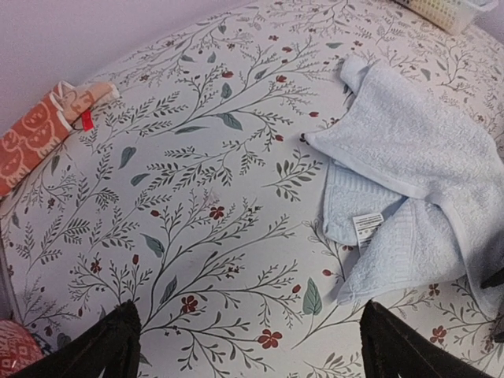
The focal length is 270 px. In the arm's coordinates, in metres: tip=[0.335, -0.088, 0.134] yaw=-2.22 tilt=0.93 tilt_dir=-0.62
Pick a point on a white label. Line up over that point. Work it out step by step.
White label: at (366, 224)
Spot straight below the gripper: (258, 318)
Error right in the picture ≈ 0.100 m
Error up in the picture ≈ 0.076 m
Picture right, in the arm's axes = (cos(yaw), sin(yaw)) = (cos(-2.22), sin(-2.22)) = (-0.605, -0.797)
Picture up, in the arm's axes = (-sin(yaw), cos(yaw)) = (0.797, -0.605)
Move = error right × picture right + error up × picture up = 0.100 × (-0.605, -0.797) + 0.076 × (0.797, -0.605) = (0.000, -0.126) m
Goal = tip + move = (0.335, -0.088) + (0.000, -0.126) = (0.335, -0.214) m
Distance to move = √(0.000² + (-0.126)²) = 0.126 m
Already lined up (within 0.02 m)? 0.126 ≥ 0.02, so no
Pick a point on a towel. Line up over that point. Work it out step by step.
Towel: at (398, 139)
Spot straight below the gripper: (258, 318)
Error right in the picture ≈ 0.158 m
Error up in the picture ≈ 0.169 m
Picture right, in the arm's axes = (cos(yaw), sin(yaw)) = (cos(-2.22), sin(-2.22)) = (-0.605, -0.797)
Picture up, in the arm's axes = (-sin(yaw), cos(yaw)) = (0.797, -0.605)
Move = error right × picture right + error up × picture up = 0.158 × (-0.605, -0.797) + 0.169 × (0.797, -0.605) = (0.039, -0.228) m
Goal = tip + move = (0.335, -0.088) + (0.039, -0.228) = (0.374, -0.316) m
Distance to move = √(0.039² + (-0.228)²) = 0.231 m
Already lined up (within 0.02 m)? 0.231 ≥ 0.02, so no
